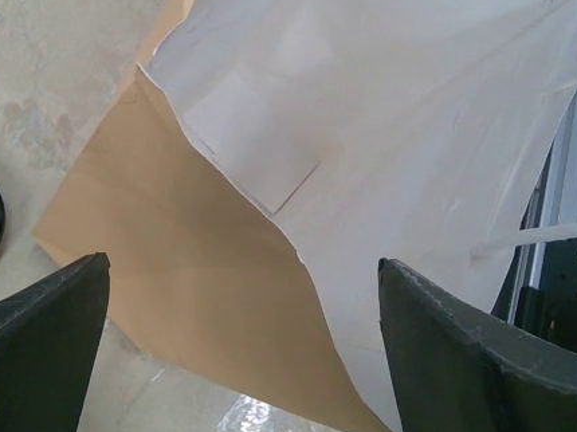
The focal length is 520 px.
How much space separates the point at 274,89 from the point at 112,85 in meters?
0.13

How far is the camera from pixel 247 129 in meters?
0.42

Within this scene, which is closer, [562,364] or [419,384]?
[562,364]

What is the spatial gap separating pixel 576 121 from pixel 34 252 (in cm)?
54.2

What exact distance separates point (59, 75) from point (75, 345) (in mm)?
332

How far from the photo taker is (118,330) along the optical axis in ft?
1.17

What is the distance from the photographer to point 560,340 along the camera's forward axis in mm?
443

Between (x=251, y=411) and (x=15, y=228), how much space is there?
20.7 cm

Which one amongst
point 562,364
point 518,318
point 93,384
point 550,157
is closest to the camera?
point 562,364

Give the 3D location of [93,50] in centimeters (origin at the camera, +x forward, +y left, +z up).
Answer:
(40.9, 15.8, 13.4)

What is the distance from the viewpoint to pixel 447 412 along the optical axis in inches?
3.79

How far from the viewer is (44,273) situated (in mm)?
352

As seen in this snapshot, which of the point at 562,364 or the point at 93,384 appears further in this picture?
the point at 93,384

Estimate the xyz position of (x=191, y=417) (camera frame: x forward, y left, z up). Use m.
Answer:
(0.358, 0.066, -0.136)

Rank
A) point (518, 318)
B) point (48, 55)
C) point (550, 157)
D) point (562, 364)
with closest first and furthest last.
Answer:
point (562, 364), point (48, 55), point (518, 318), point (550, 157)

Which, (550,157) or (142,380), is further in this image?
(550,157)

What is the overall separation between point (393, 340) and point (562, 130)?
51.1 cm

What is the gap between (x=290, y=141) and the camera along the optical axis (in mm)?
432

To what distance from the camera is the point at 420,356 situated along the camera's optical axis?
0.364ft

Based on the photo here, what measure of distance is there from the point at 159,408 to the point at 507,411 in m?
0.32

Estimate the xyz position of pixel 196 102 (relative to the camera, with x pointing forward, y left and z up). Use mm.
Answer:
(403, 72, 89)

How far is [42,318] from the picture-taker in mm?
102

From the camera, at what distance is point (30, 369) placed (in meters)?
0.10
